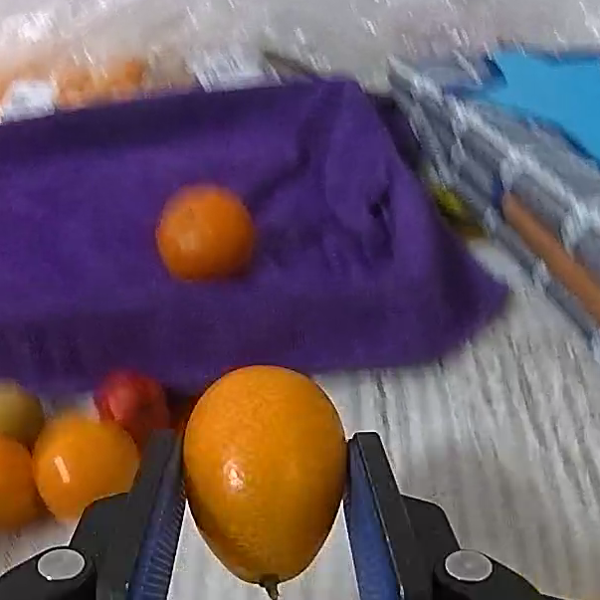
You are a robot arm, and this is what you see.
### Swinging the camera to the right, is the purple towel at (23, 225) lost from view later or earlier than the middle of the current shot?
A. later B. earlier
B.

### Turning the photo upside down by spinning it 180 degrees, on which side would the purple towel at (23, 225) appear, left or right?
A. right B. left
A.

